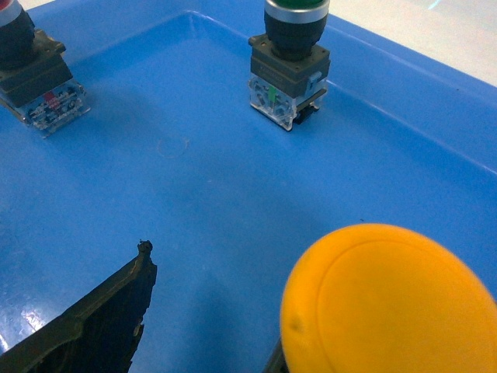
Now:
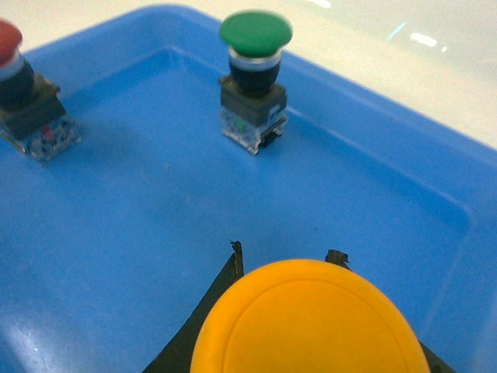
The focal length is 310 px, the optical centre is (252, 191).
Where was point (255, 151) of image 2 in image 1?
[289, 127]
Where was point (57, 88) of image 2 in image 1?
[62, 47]
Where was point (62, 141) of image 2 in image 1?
[68, 110]
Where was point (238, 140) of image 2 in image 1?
[269, 114]
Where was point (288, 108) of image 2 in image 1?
[328, 78]
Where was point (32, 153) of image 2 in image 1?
[34, 122]
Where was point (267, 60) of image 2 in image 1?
[312, 9]
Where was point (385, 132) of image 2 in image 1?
[445, 108]
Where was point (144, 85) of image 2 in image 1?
[162, 52]
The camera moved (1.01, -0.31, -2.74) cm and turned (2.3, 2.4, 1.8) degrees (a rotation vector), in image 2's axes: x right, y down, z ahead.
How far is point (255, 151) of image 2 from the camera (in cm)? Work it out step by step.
In image 1: (289, 127)
Lens distortion: small
Without the rotation = (289, 127) rotated by (-2.3, -2.4, -1.8) degrees = (274, 139)
Shift in x = 274 - 255 = 19 px
Pixels from centre = 274 - 252 = 22 px
Depth = (focal length * move right - pixels from centre * move ahead) / shift = (310 * 1.01 - 22 * (-2.74)) / 19 = (313.1 - (-60.28)) / 19 = 373.38 / 19 = 19.7 cm
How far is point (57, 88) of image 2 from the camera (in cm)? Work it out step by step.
In image 1: (62, 47)
Lens distortion: small
Without the rotation = (62, 47) rotated by (-2.3, -2.4, -1.8) degrees = (43, 64)
Shift in y = 64 - 88 = -24 px
Pixels from centre = 64 - 191 = -127 px
Depth = (focal length * move down - pixels from centre * move ahead) / shift = (310 * (-0.31) - (-127) * (-2.74)) / (-24) = (-96.1 - 347.98) / (-24) = -444.08 / (-24) = 18.5 cm
